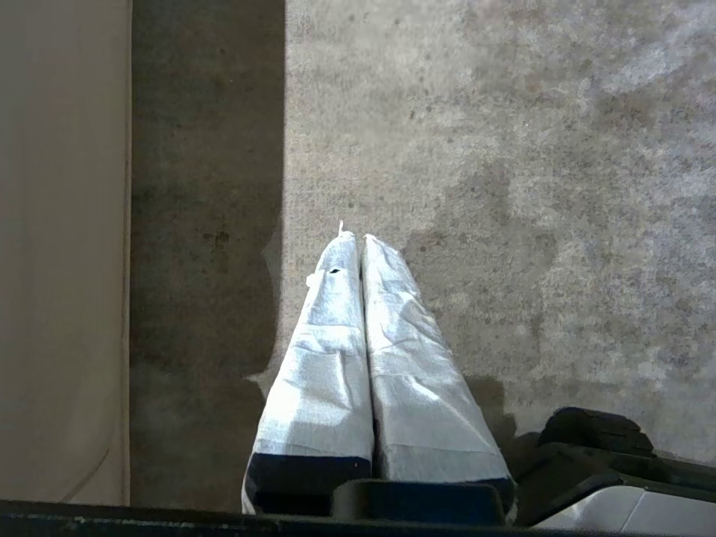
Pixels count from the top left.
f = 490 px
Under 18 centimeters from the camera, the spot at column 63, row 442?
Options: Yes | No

No

